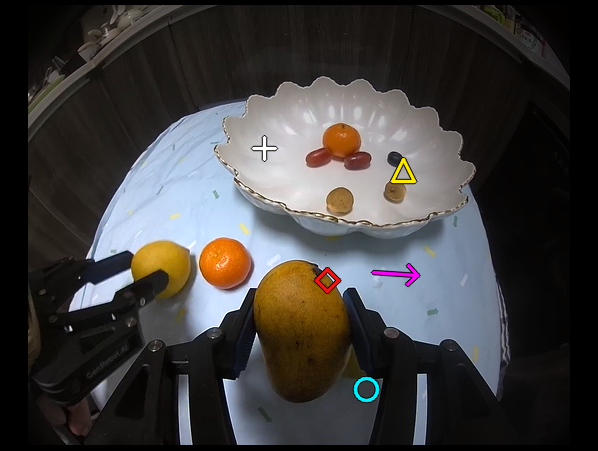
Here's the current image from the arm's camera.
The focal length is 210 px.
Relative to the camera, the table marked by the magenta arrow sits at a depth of 0.170 m.
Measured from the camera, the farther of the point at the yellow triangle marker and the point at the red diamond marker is the point at the yellow triangle marker.
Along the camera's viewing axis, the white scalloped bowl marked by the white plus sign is 0.245 m out.
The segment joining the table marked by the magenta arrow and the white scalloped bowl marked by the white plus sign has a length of 0.227 m.
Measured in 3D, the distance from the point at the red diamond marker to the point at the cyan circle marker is 0.110 m.
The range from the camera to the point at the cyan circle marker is 0.127 m.
